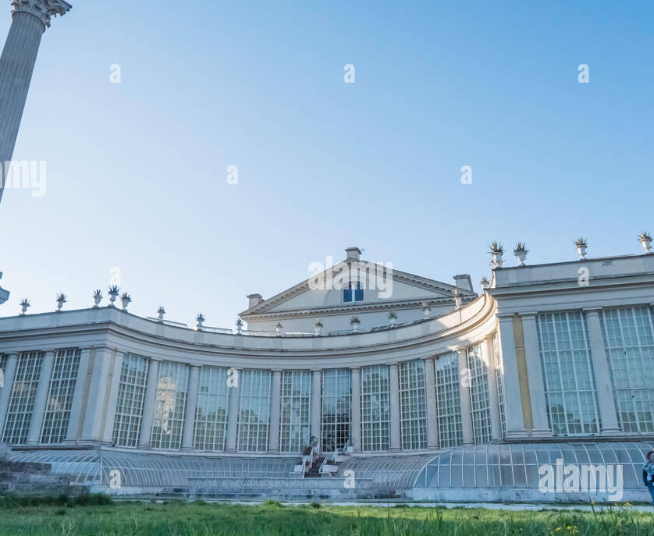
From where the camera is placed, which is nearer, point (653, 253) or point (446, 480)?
point (446, 480)

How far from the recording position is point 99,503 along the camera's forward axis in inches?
489

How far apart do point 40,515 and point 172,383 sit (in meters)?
29.5

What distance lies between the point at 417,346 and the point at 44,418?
25.5 meters

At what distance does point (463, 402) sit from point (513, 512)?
22.3m

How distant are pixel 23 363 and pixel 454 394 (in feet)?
97.3

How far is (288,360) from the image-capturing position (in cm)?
4011

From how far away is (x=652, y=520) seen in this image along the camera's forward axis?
5.15 m

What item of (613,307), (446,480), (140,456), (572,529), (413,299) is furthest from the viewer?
(413,299)

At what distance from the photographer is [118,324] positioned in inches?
1376

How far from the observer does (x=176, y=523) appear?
24.4ft

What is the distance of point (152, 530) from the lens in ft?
20.7

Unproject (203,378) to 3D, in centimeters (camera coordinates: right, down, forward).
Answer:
(-919, 835, 3833)

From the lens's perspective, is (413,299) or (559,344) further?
(413,299)

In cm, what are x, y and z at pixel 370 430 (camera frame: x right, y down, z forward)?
(322, 1204, 3684)

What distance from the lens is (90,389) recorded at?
33309 millimetres

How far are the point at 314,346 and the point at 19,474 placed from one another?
28.3m

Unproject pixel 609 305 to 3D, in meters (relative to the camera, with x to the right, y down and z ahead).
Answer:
(15.51, 2.12, 27.47)

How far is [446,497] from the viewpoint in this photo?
21899 millimetres

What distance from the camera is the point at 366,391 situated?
3816 centimetres

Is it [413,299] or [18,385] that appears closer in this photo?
[18,385]

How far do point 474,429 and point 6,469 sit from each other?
83.8 ft

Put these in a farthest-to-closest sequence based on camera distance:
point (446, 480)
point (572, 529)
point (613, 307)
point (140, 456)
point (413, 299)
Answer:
point (413, 299) → point (140, 456) → point (613, 307) → point (446, 480) → point (572, 529)
